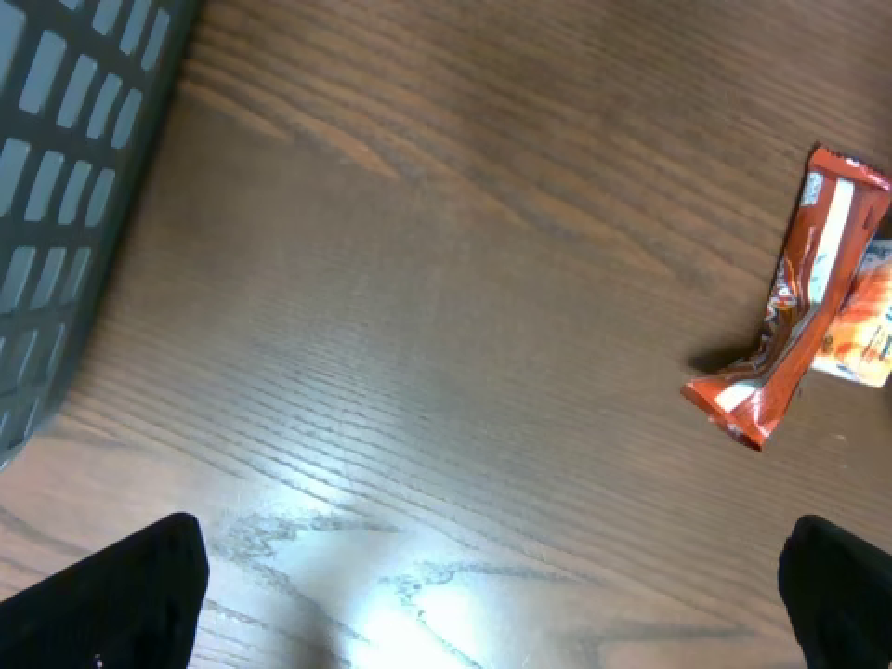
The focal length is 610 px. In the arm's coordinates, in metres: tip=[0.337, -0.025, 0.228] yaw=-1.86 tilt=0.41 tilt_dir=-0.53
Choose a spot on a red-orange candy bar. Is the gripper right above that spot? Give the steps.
Red-orange candy bar: pixel (740, 396)
Where the gripper would land: (444, 371)
Gap right in the image ≈ 0.153 m
Gap up in the image ≈ -0.009 m
Image right, in the arm's axes = (cos(yaw), sin(yaw)) = (cos(-1.86), sin(-1.86)) = (-0.285, -0.958)
Image up, in the arm's axes = (-sin(yaw), cos(yaw)) = (0.958, -0.285)
Move = gap right × image right + gap up × image up = 0.153 × (-0.285, -0.958) + (-0.009) × (0.958, -0.285) = (-0.052, -0.144) m
Goal = tip + move = (0.337, -0.025) + (-0.052, -0.144) = (0.285, -0.169) m
Length of the move = √((-0.052)² + (-0.144)²) = 0.153 m
Lined up (within 0.02 m)? 0.153 ≥ 0.02, so no
